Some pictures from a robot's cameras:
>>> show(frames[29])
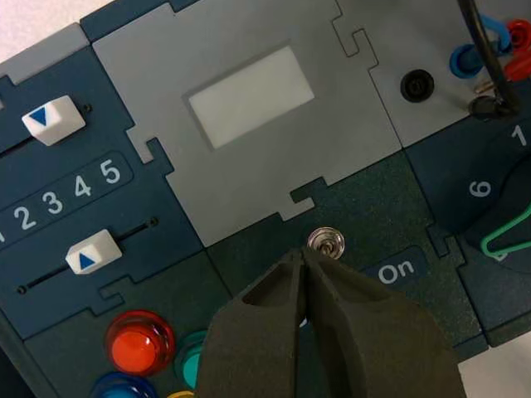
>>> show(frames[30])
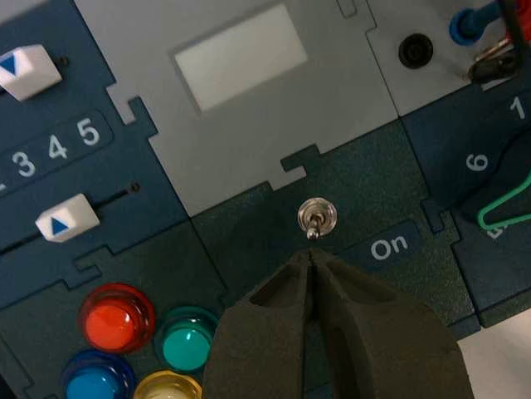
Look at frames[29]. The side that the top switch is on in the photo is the left.
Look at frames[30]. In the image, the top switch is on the left.
